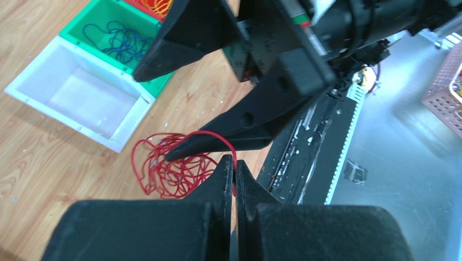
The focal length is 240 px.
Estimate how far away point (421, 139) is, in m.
0.60
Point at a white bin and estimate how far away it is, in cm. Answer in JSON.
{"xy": [70, 85], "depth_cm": 44.7}
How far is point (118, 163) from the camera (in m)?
0.43
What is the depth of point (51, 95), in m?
0.43
